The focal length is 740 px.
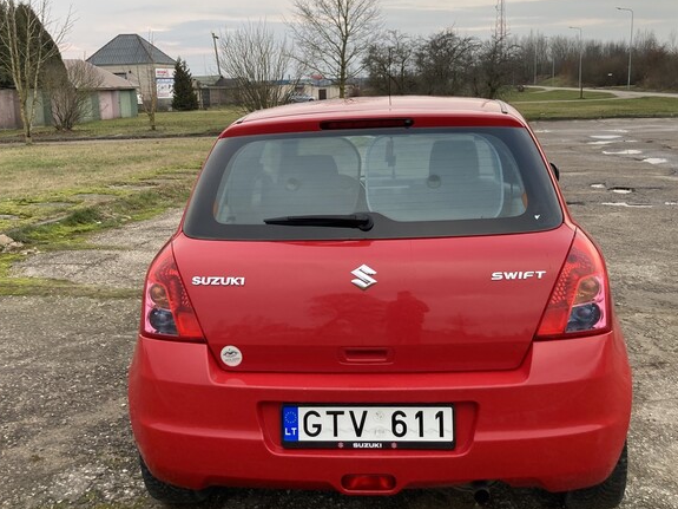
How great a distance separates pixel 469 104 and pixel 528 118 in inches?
1313

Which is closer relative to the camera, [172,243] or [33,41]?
[172,243]

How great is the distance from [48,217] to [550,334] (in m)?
8.11

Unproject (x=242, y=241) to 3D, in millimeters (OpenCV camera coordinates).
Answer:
(-334, -46, 2577)

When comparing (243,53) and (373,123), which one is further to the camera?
(243,53)

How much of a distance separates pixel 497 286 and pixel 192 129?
34170 mm

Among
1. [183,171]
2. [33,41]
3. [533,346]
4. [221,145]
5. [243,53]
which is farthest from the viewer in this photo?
[33,41]

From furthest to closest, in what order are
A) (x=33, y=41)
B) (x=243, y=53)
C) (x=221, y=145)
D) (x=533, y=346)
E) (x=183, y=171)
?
(x=33, y=41) > (x=243, y=53) > (x=183, y=171) > (x=221, y=145) > (x=533, y=346)

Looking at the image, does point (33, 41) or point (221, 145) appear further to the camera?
point (33, 41)

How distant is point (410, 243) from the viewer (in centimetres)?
245

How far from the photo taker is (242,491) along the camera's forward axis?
120 inches

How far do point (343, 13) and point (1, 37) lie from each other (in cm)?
1463

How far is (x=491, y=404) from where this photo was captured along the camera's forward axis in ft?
7.66

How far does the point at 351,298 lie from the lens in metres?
2.38

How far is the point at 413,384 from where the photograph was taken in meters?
2.36

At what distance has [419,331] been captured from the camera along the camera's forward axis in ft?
7.72

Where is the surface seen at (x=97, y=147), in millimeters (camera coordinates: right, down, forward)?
(-8185, -3643, 25259)

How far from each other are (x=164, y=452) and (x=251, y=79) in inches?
1117

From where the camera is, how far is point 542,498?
2.92 m

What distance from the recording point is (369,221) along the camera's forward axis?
254 centimetres

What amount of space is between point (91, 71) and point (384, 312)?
50.9 meters

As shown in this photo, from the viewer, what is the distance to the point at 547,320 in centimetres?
238

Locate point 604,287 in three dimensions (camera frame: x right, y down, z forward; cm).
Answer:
(90, 11, 249)
